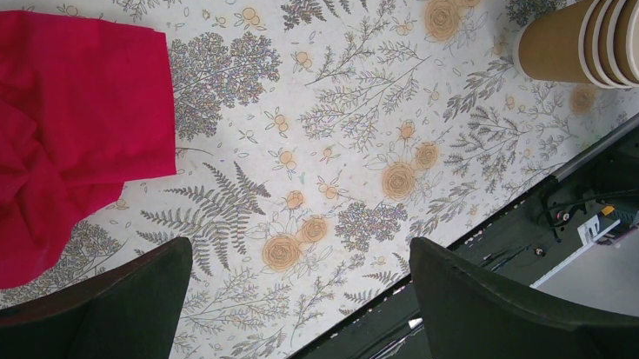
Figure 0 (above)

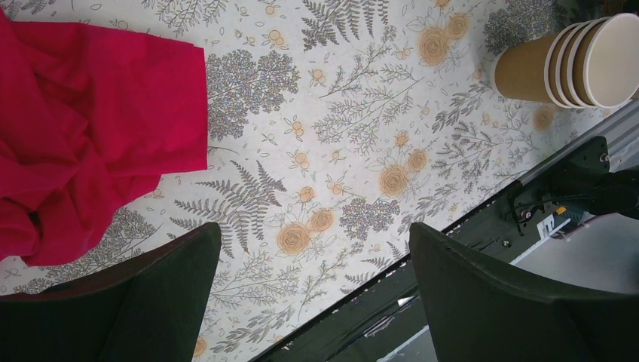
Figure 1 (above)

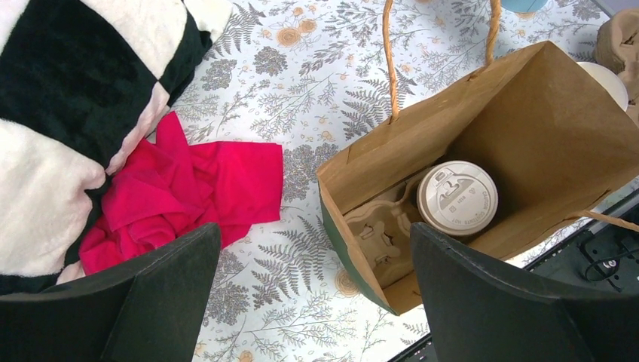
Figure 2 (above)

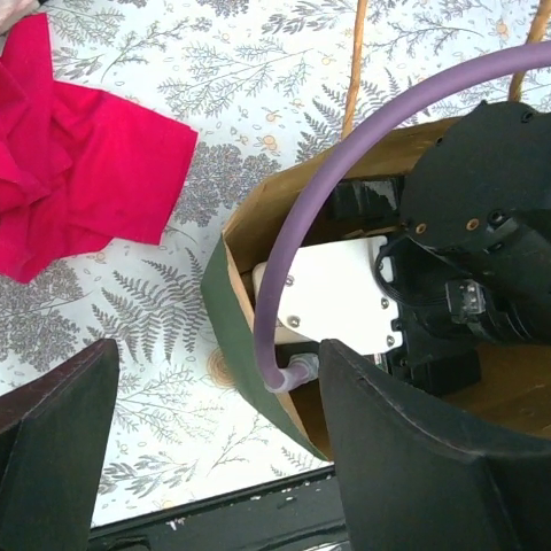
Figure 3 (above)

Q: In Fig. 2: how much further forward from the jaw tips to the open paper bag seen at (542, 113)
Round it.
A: Close to 15 centimeters.
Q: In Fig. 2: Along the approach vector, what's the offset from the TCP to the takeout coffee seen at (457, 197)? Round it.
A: The takeout coffee seen at (457, 197) is 15 centimeters ahead.
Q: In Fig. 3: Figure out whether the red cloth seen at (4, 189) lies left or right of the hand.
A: It's left for the red cloth seen at (4, 189).
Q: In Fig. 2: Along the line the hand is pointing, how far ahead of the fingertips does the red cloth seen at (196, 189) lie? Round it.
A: The red cloth seen at (196, 189): 21 centimeters.
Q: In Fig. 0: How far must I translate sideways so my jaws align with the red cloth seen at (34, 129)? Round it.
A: Around 21 centimeters left.
